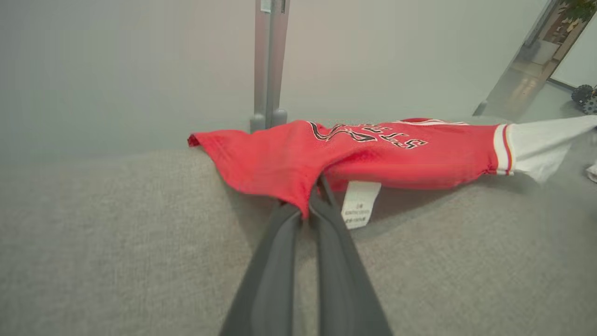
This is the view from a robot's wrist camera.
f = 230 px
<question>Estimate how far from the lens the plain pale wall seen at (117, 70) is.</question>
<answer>413 millimetres.</answer>
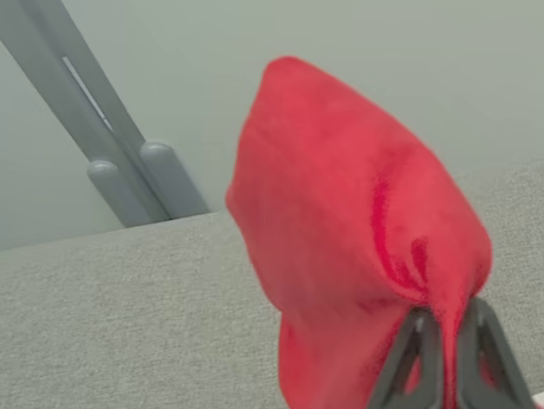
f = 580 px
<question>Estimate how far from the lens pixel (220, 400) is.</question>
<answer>330 millimetres.</answer>
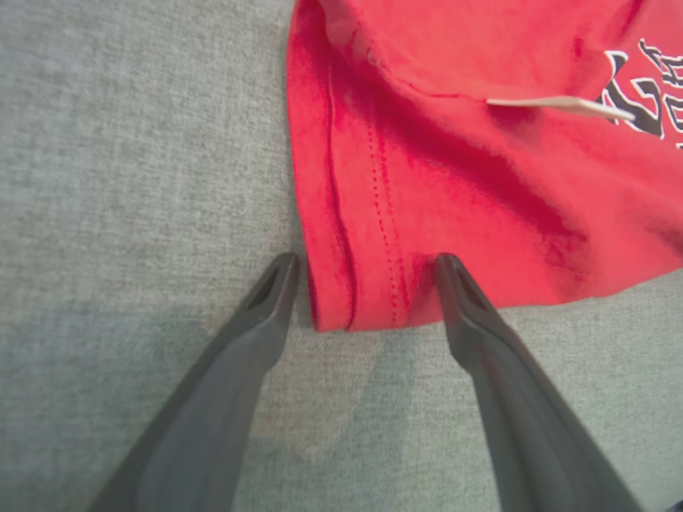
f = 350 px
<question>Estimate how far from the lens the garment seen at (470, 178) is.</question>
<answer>118 millimetres.</answer>
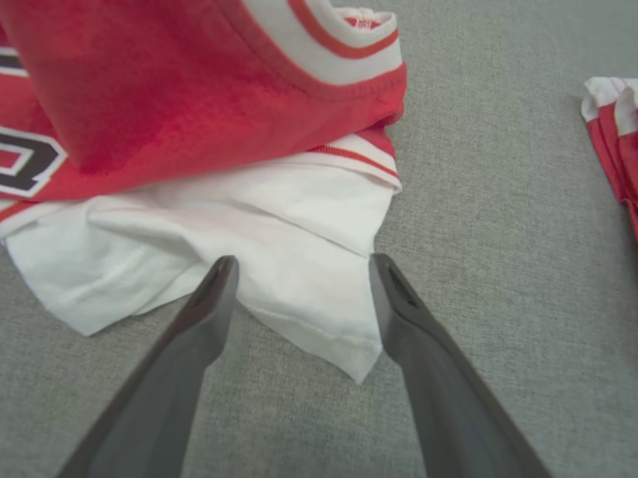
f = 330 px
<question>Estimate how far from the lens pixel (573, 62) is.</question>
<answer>226 millimetres.</answer>
